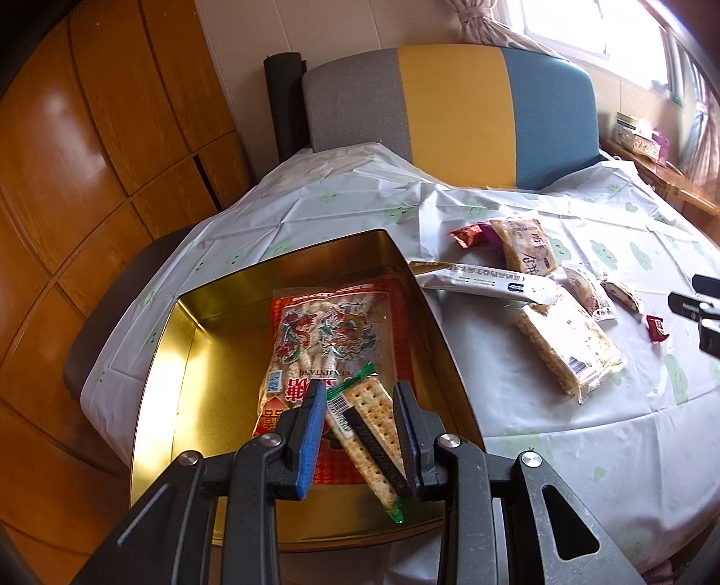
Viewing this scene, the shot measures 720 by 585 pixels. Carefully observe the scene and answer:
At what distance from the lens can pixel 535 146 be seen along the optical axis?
2.197ft

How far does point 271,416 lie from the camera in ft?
0.678

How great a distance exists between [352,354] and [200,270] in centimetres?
36.5

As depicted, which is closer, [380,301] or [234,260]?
[380,301]

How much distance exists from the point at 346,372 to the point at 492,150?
0.923m

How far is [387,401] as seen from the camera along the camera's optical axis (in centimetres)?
18.5

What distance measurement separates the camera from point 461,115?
695 mm

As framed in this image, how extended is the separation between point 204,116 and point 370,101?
2.528ft

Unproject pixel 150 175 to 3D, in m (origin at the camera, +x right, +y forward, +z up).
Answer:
(-0.751, 0.702, 0.505)

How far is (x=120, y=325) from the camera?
1.327 feet

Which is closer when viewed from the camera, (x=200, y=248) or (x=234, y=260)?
(x=234, y=260)

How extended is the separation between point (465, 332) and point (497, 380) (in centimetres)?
5.6

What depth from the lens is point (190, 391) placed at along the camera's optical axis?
0.260 metres

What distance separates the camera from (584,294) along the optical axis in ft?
0.750

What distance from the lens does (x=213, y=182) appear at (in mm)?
1020

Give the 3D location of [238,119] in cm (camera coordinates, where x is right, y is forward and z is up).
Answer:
(-61.5, 107.4, 100.7)

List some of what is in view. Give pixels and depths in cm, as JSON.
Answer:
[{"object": "cracker pack", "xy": [369, 432], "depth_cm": 17.2}, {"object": "white stick packet", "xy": [491, 281], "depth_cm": 24.7}, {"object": "rice-cake packet", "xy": [567, 346], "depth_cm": 18.3}, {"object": "tricolour chair", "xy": [455, 113], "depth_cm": 69.7}, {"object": "gold tin", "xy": [188, 356], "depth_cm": 29.6}]

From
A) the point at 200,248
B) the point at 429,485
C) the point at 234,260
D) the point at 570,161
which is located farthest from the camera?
the point at 570,161
